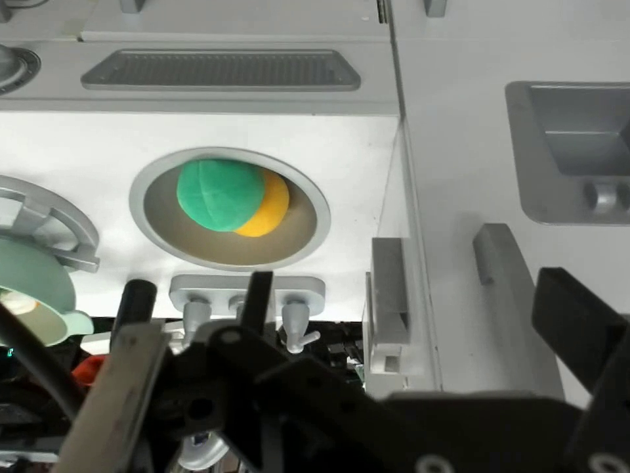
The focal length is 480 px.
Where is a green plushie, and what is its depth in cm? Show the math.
Position in the image: (220, 182)
Opposite edges: (176, 195), (263, 195)
Size in pixels = 263 - 176 = 87 px
Physical size: about 6.3 cm
Depth = focal length * physical size / size in pixels = 480 * 6.3 / 87 = 34.8 cm
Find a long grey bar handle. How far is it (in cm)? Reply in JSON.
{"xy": [506, 281], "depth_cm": 21.5}
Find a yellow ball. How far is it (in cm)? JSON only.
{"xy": [267, 217], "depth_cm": 40.8}
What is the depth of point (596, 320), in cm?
12.7
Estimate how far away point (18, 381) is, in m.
1.647
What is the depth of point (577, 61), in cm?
35.1
